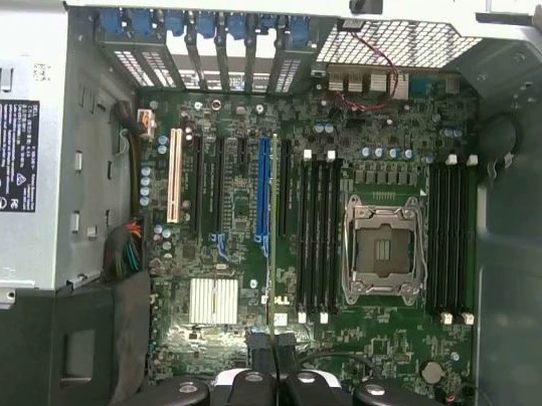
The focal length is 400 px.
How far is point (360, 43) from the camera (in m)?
0.300
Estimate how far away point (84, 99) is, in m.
0.261
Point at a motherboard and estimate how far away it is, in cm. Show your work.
Pixel: (287, 206)
Opposite edges: (144, 230), (472, 236)
Apparent size = √((472 − 144)² + (236 − 230)²) = 328 px
Physical size ≈ 31.2 cm
Depth = focal length × physical size / apparent size = 400 × 31.2 / 328 = 38.0 cm
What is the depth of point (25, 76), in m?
0.227
